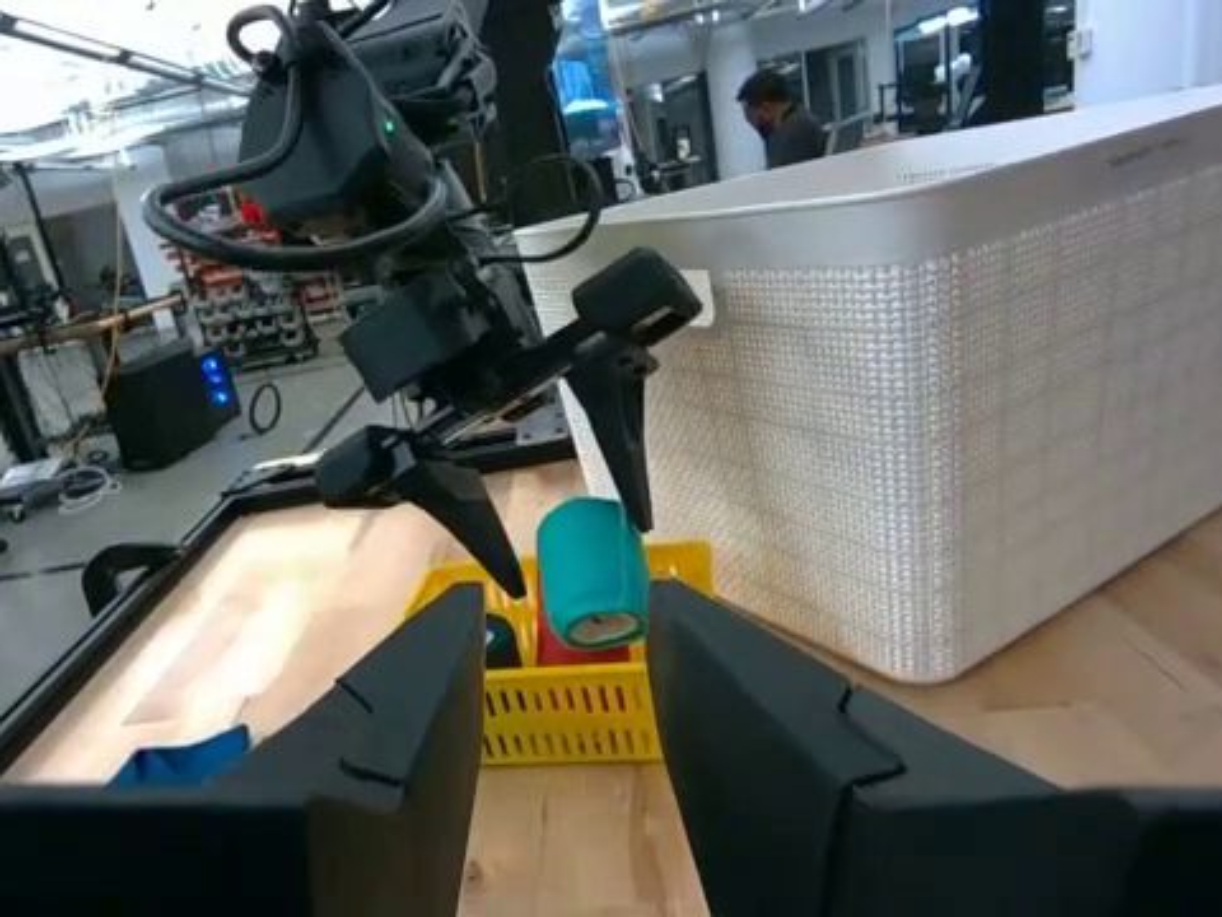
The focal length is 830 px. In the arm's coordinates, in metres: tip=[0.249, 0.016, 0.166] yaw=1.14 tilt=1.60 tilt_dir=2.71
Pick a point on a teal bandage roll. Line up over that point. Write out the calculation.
Teal bandage roll: pixel (591, 571)
Where the gripper would land: below the image
Error right in the image ≈ 0.009 m
Error up in the image ≈ 0.219 m
Image right, in the arm's axes = (cos(yaw), sin(yaw)) = (cos(1.14), sin(1.14)) = (0.418, 0.909)
Image up, in the arm's axes = (-sin(yaw), cos(yaw)) = (-0.909, 0.418)
Move = error right × image right + error up × image up = 0.009 × (0.418, 0.909) + 0.219 × (-0.909, 0.418) = (-0.195, 0.100) m
Target = tip + move = (0.249, 0.016) + (-0.195, 0.100) = (0.054, 0.116) m
Distance to move = √((-0.195)² + 0.100²) = 0.219 m
Lined up to begin with (within 0.02 m)? 0.219 ≥ 0.02, so no
